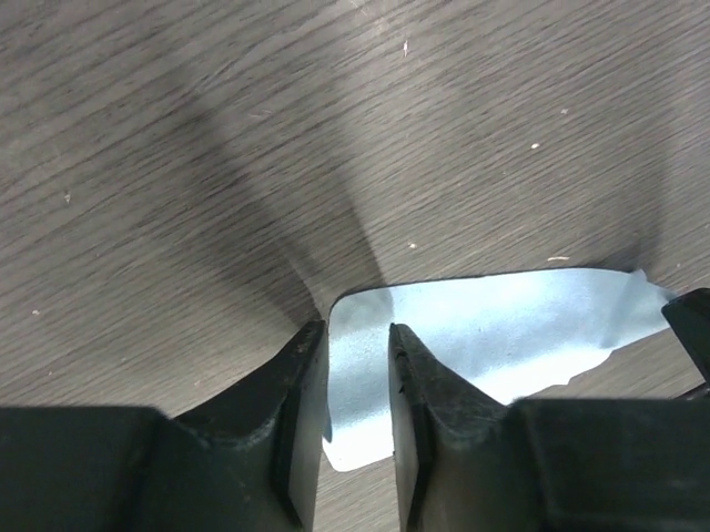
Q: Relative to the camera, is pixel column 385, row 309 farther off than pixel column 81, row 159?
A: yes
Q: How long would a straight line from pixel column 237, row 65 to pixel column 641, row 49 be?
A: 10.7 cm
Q: From where this photo was taken, how far away is pixel column 0, row 51?
A: 8.4 cm
Q: What's the spatial distance between pixel column 81, row 159 and pixel column 625, row 346?
A: 23.3 cm
Q: Determine whether pixel column 690, row 247 is positioned at a distance of less than 37 cm from the camera.
A: yes
Q: What's the distance to pixel column 625, row 346 from the camera position?
A: 22.6 cm
